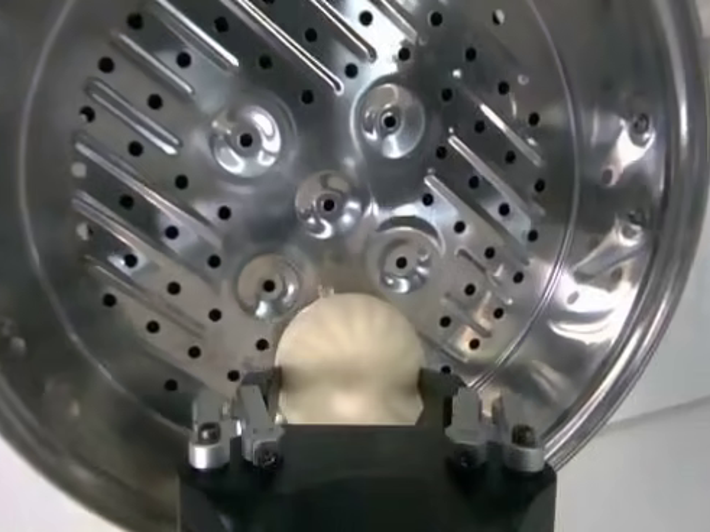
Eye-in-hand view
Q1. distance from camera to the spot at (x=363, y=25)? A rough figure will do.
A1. 9 inches.

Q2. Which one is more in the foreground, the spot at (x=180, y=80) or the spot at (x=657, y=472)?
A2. The spot at (x=180, y=80).

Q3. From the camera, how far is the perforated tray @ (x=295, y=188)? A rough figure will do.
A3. 9 inches.

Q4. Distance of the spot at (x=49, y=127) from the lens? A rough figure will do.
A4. 8 inches.

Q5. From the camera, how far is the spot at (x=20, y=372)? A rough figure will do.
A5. 7 inches.

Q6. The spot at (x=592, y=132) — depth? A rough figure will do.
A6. 10 inches.

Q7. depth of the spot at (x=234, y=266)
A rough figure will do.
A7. 9 inches.

